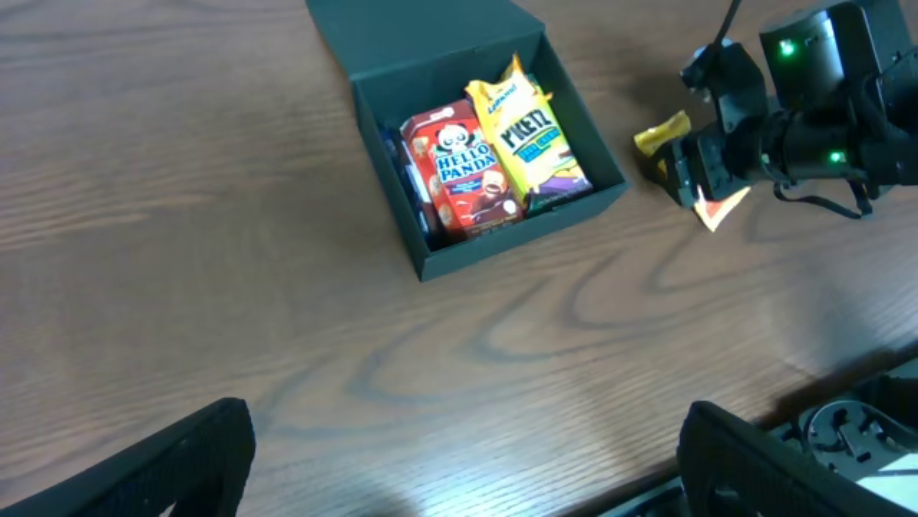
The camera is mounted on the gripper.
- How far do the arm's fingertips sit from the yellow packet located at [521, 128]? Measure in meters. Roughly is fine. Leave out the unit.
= 0.41
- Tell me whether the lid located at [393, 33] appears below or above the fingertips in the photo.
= above
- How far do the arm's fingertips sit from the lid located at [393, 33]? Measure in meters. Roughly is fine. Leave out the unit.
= 0.44
